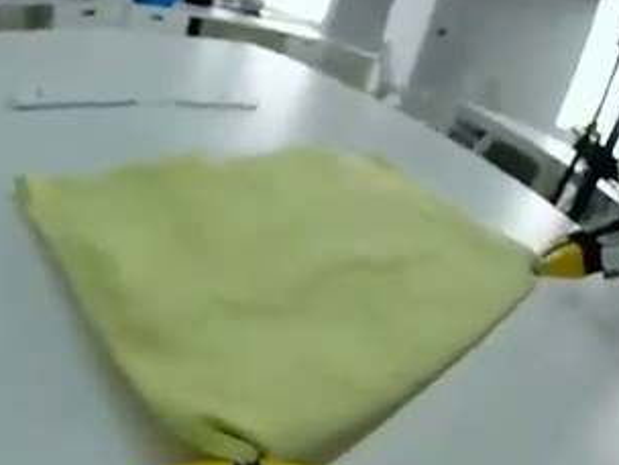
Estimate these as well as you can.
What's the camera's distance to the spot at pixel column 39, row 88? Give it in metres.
0.38 metres
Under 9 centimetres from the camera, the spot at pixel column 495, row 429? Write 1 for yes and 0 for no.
0
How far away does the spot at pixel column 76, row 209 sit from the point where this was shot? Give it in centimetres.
21 centimetres
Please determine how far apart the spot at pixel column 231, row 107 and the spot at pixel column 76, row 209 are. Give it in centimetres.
32 centimetres
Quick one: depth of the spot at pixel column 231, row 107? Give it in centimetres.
49 centimetres
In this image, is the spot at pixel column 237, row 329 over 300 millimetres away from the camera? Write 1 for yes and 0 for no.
0
